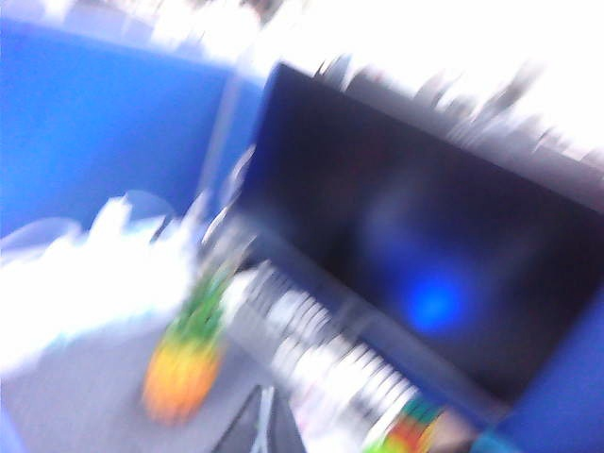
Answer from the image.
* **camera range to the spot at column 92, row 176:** 86.3 cm
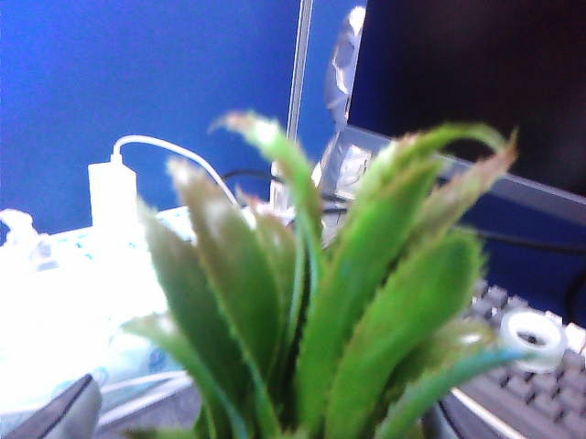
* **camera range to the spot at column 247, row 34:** 53.0 cm
